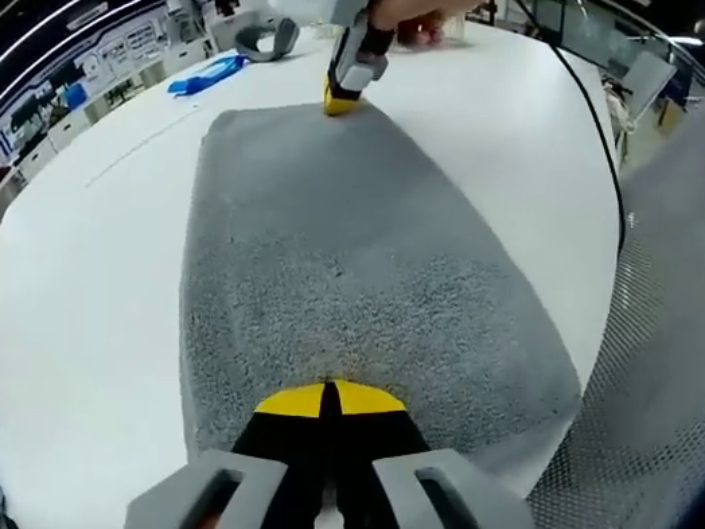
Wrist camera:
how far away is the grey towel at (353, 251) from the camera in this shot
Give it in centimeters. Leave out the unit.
16.7
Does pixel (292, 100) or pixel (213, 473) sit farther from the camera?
pixel (292, 100)
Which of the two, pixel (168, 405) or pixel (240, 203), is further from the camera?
pixel (240, 203)
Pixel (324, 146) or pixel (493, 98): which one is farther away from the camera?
pixel (493, 98)
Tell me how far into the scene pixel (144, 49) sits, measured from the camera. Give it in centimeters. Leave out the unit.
295.2
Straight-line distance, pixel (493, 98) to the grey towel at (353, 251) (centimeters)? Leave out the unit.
33.3
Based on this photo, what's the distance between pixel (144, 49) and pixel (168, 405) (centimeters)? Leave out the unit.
605.6
